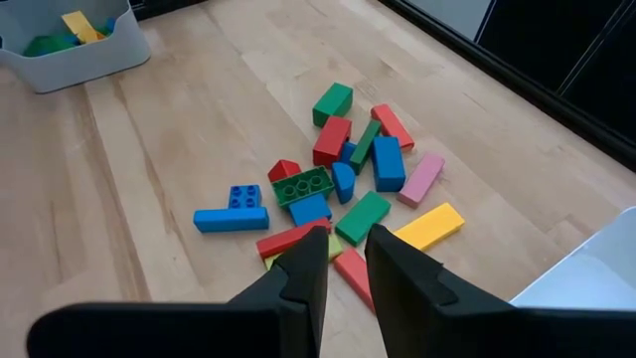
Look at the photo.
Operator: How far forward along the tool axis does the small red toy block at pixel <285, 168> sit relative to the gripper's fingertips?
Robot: Approx. 261 millimetres.
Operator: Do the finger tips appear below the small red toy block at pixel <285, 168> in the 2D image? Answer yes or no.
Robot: Yes.
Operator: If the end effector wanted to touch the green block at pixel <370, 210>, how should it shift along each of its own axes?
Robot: Right 43 millimetres, down 98 millimetres and forward 219 millimetres.
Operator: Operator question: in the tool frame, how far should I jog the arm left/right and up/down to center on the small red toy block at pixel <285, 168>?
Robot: Left 51 millimetres and down 64 millimetres.
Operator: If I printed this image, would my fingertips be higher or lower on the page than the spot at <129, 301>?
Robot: Higher.
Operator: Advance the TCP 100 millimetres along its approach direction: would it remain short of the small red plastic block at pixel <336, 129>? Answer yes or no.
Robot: Yes.
